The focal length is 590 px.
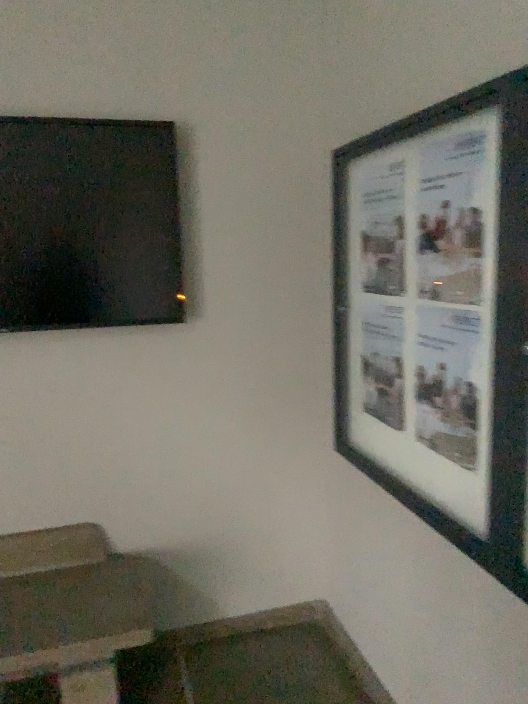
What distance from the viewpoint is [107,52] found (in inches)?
82.5

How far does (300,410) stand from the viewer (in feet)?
8.25

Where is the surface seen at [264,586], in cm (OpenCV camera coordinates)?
(1, 107, 260)

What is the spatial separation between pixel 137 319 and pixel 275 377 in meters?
0.63

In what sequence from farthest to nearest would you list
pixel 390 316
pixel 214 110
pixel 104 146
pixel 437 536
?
pixel 214 110, pixel 104 146, pixel 390 316, pixel 437 536

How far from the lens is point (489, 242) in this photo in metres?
1.36

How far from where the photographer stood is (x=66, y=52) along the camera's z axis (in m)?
2.06

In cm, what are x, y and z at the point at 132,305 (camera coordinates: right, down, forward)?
(-48, -14, 217)

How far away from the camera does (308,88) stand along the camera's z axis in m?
2.31

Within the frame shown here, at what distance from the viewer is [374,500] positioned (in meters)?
2.10

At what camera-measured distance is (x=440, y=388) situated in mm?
1638

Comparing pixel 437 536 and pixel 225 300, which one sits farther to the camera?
pixel 225 300

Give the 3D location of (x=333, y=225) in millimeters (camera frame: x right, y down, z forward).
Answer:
(280, -476, 2346)

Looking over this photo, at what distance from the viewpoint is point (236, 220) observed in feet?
7.61

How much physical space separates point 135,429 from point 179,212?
87cm

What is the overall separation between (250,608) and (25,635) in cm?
104

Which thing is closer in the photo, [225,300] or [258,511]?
[225,300]

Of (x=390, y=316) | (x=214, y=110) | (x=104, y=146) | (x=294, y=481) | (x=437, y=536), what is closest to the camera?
(x=437, y=536)

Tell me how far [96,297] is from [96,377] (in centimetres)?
33

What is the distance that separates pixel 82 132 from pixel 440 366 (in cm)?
144

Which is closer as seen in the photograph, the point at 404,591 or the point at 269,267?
the point at 404,591

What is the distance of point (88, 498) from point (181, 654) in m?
0.76

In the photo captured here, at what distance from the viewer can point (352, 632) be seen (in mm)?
2379
